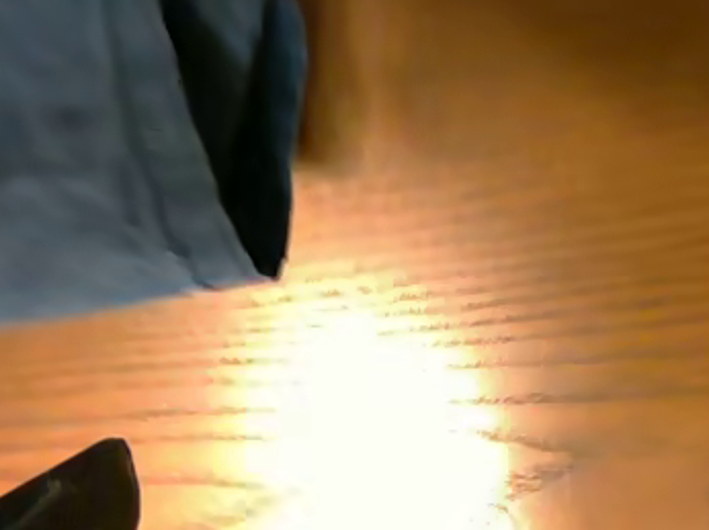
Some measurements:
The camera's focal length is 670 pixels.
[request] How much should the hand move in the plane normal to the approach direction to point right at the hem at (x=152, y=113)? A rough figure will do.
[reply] You'd move 7 centimeters left and 3 centimeters up.
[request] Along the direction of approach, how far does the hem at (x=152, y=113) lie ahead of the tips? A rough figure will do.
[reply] 9 centimeters forward.
